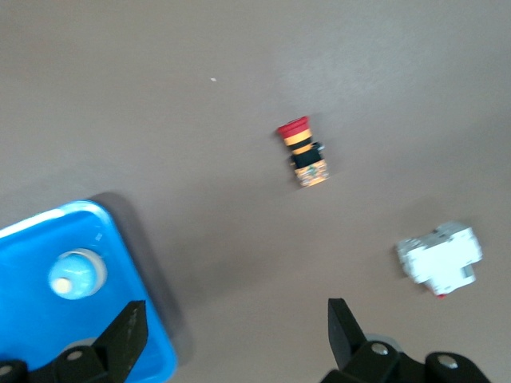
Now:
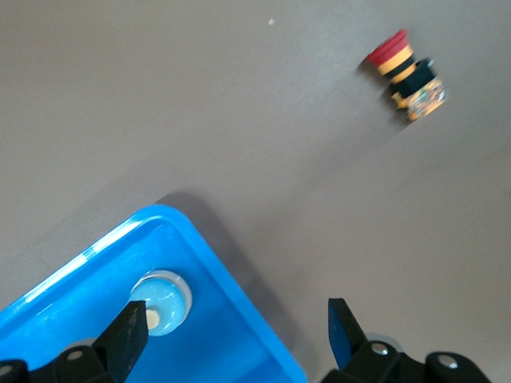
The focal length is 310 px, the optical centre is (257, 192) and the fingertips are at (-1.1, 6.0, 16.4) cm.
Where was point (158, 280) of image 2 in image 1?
[80, 257]
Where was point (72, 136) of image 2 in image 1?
[36, 127]
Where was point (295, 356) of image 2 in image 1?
[173, 342]
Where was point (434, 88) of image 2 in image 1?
[320, 168]
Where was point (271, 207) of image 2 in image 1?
[180, 223]
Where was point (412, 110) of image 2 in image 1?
[300, 179]
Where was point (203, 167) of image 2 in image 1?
[135, 179]
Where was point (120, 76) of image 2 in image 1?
[86, 91]
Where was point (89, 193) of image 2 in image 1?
[41, 174]
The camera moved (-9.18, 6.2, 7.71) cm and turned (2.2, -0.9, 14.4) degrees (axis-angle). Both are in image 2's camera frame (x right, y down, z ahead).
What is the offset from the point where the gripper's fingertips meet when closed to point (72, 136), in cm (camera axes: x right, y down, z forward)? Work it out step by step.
Match in image 1: (36, 127)
Lens distortion: small
With the camera's turn undone = (36, 127) rotated by (-2.2, 0.9, -14.4) degrees = (36, 195)
Shift in y = 195 - 136 = 59 px
Pixels from centre = 195 - 192 = 3 px
Depth = (focal length * move down - pixels from centre * move ahead) / shift = (310 * 6.2 - 3 * 7.71) / 59 = (1922 - 23.13) / 59 = 1898.87 / 59 = 32.2 cm
Right of the camera: about -19.4 cm
Down from the camera: about -6.0 cm
Offset = (right, down, depth) - fingertips = (-19.4, -6.0, 32.2) - (-1.1, 6.0, 16.4) = (-18.3, -12.0, 15.8) cm
Between the fingers? no
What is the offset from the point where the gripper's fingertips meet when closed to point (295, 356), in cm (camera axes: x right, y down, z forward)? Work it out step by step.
Match in image 1: (173, 342)
Lens distortion: small
With the camera's turn undone = (173, 342) rotated by (-2.2, 0.9, -14.4) degrees = (219, 372)
Shift in x = 219 - 295 = -76 px
Pixels from centre = 219 - 257 = -38 px
Depth = (focal length * move right - pixels from centre * move ahead) / shift = (310 * (-9.18) - (-38) * 7.71) / (-76) = (-2845.8 - (-292.98)) / (-76) = -2552.82 / (-76) = 33.6 cm
Right of the camera: about 4.2 cm
Down from the camera: about 17.9 cm
Offset = (right, down, depth) - fingertips = (4.2, 17.9, 33.6) - (-1.1, 6.0, 16.4) = (5.3, 11.9, 17.2) cm
Between the fingers? no
